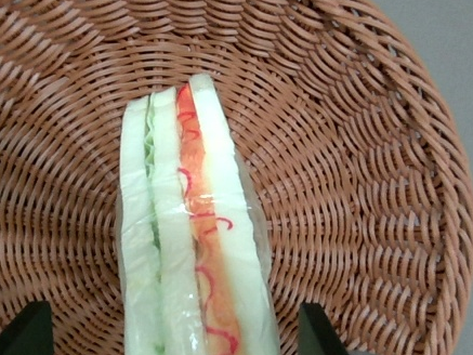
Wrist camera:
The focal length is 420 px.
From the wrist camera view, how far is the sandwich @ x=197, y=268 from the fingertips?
around 30 mm
